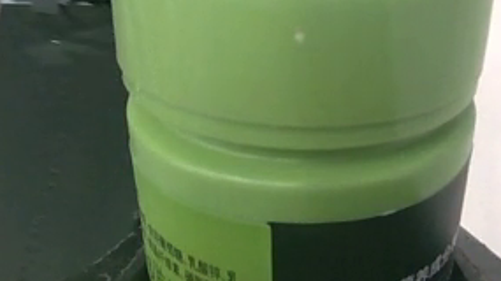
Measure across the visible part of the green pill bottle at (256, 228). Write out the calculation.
True size ≈ 4.5 cm
Edges: (143, 228), (456, 228)
Size in pixels = 456 − 143 = 313 px
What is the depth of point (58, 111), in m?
0.423
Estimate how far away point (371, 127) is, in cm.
7.9
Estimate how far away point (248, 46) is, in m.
0.073
